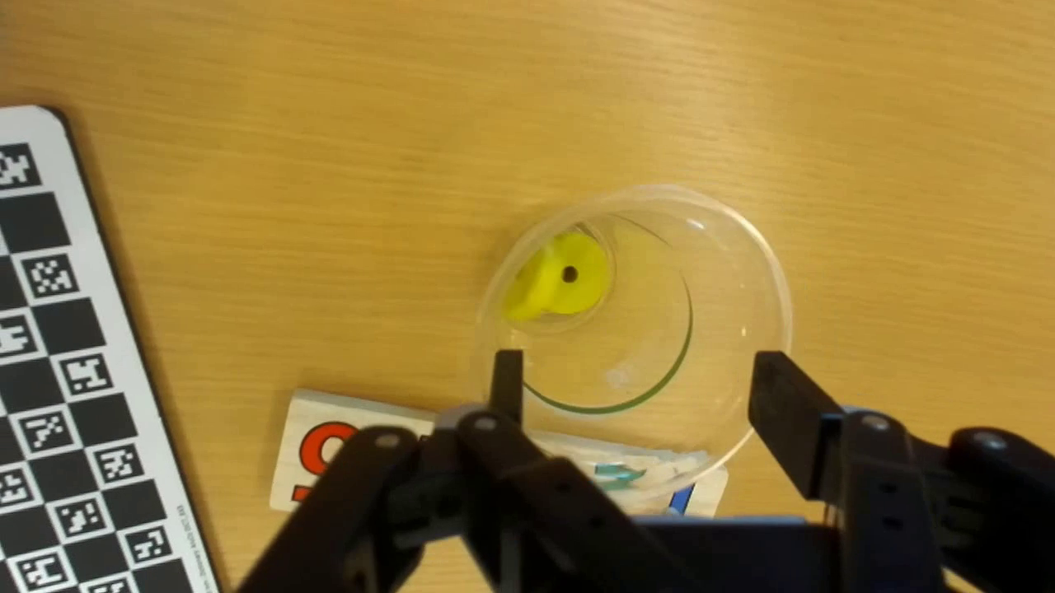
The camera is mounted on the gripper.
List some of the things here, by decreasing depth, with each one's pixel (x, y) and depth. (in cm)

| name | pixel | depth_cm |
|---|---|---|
| yellow plastic disc | [585, 272] | 26.5 |
| black and white calibration board | [94, 498] | 24.8 |

